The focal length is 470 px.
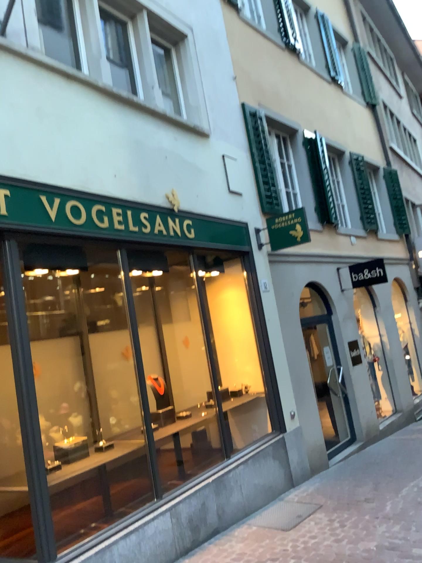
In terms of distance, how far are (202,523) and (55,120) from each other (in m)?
3.74

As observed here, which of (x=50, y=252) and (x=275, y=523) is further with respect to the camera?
(x=275, y=523)

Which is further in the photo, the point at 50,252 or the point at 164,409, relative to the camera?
the point at 164,409

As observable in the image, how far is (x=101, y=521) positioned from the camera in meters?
3.92

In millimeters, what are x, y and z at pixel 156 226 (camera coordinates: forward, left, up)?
(4656, 534, 484)

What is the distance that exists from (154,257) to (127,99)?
5.25ft

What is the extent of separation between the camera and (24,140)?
139 inches

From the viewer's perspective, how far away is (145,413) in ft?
14.4

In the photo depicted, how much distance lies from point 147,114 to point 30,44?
4.46 feet

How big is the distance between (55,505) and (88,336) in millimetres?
1485

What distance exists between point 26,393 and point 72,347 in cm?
133

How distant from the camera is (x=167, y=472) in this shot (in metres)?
4.47

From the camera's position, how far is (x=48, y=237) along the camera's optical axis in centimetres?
361

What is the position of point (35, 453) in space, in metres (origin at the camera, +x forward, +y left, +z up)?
(3.14, 1.17, -1.18)

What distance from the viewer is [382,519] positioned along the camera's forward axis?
13.7ft

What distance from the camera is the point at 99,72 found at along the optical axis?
176 inches

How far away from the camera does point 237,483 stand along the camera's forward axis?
15.8ft

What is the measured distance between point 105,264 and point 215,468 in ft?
7.46

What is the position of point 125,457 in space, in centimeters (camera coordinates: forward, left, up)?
(405, 73, -157)

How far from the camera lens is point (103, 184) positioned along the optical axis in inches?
164
